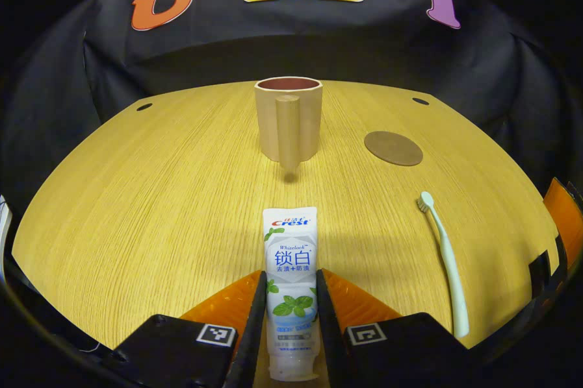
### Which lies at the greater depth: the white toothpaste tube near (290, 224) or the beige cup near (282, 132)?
The beige cup.

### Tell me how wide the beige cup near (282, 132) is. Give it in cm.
About 7.2 cm.

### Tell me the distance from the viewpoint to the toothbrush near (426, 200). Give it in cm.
About 19.6 cm.

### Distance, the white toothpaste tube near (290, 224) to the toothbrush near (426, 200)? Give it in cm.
About 16.0 cm.

